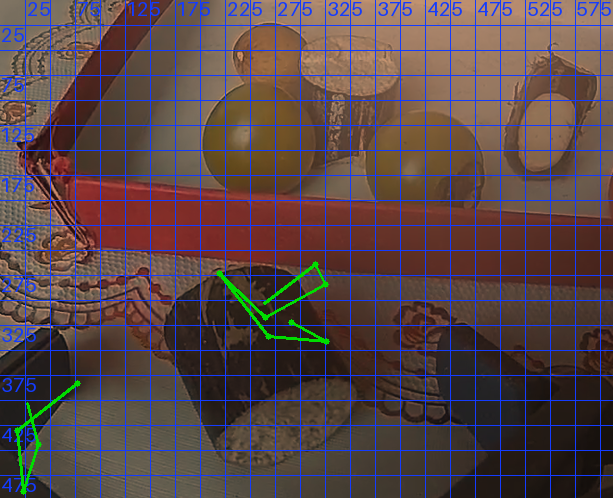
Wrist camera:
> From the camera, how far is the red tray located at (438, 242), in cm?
17.0
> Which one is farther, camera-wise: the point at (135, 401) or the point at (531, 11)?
point at (531, 11)
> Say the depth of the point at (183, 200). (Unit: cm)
16.3
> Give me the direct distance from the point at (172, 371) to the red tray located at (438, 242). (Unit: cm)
7.5
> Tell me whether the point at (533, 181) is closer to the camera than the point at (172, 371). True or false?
false
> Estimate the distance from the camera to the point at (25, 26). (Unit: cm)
28.9
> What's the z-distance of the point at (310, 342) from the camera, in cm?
13.5
